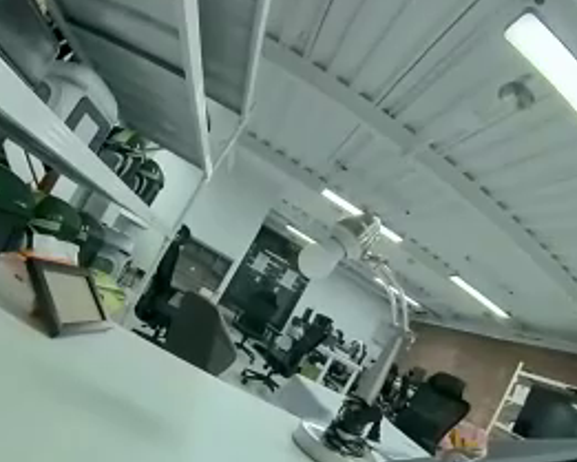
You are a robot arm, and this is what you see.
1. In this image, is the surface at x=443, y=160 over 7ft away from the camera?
yes
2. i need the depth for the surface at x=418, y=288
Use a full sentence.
Along the camera's viewing axis, the surface at x=418, y=288 is 14.2ft out.
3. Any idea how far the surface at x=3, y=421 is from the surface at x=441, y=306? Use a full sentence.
As the crow flies, the surface at x=3, y=421 to the surface at x=441, y=306 is 15.8ft.
